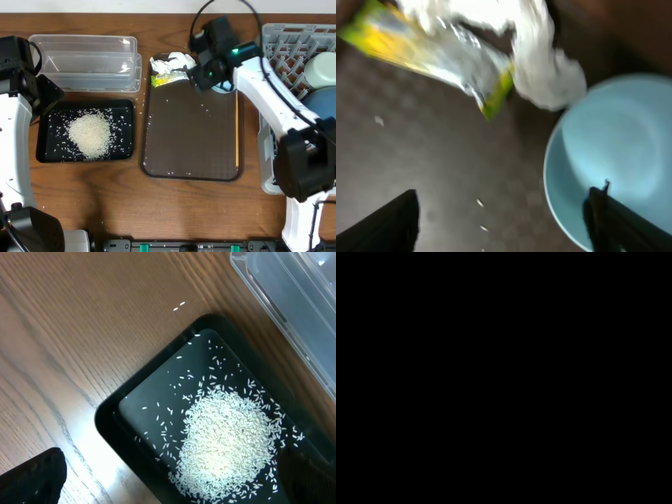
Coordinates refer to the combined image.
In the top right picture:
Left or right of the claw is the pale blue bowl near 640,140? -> Right.
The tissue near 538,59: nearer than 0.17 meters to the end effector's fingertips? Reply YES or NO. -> YES.
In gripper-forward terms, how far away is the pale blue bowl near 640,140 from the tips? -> About 94 millimeters.
